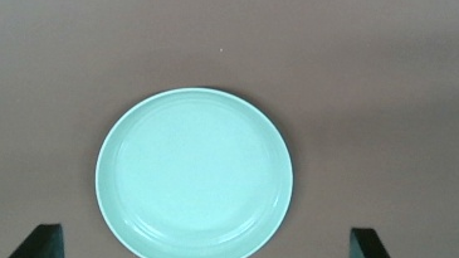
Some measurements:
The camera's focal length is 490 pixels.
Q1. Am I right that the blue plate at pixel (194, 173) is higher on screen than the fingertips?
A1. Yes.

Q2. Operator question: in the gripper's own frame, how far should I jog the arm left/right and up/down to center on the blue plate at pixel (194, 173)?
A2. 4 centimeters to the left; 10 centimeters down.

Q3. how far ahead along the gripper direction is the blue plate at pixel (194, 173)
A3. 34 centimeters.

